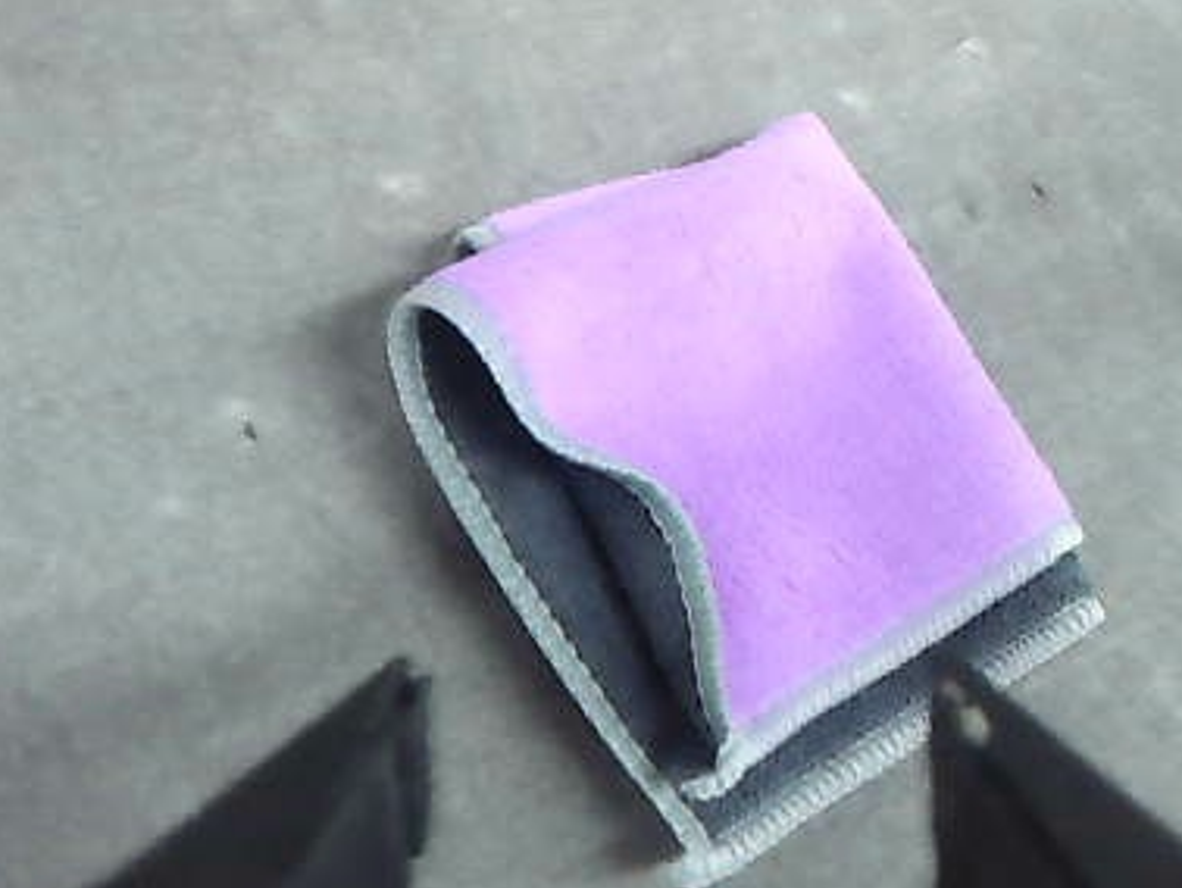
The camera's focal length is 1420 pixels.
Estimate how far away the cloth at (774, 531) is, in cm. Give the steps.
Real size ~ 13.5 cm
Opposite edges: (566, 195), (911, 750)
Apparent size = sqrt((911 - 566)**2 + (750 - 195)**2) = 653 px
Distance = focal length * real size / apparent size = 1420 * 13.5 / 653 = 29.4 cm
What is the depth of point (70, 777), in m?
0.242
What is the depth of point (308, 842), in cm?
9.2
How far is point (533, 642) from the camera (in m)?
0.279
